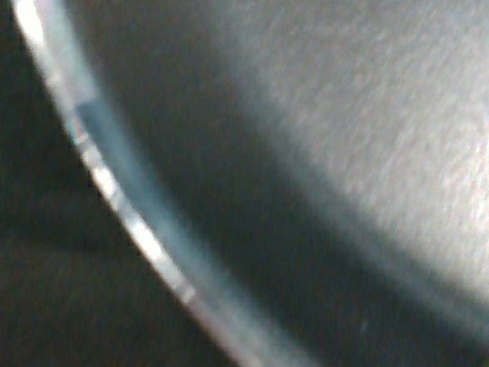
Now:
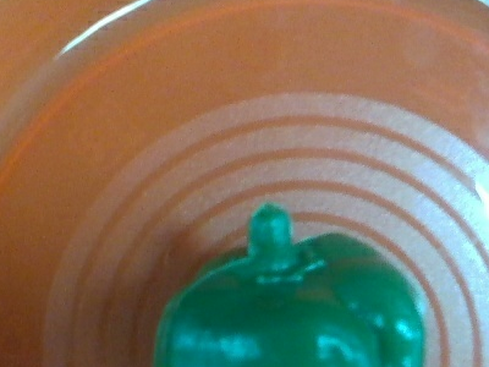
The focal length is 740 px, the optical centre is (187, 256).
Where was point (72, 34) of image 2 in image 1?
out of view
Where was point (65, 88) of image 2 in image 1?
out of view
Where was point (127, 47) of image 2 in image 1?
out of view
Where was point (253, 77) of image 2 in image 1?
out of view
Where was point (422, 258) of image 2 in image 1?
out of view
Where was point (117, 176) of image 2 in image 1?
out of view
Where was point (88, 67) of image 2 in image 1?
out of view
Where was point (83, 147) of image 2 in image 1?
out of view
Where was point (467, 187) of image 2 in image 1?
out of view
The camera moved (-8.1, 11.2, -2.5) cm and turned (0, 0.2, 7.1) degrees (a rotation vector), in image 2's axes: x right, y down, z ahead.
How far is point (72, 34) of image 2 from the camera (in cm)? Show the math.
Match in image 1: out of view, so can't triangulate
Estimated depth ≈ 14.9 cm
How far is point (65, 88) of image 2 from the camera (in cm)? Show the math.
Match in image 1: out of view, so can't triangulate
Estimated depth ≈ 15.4 cm
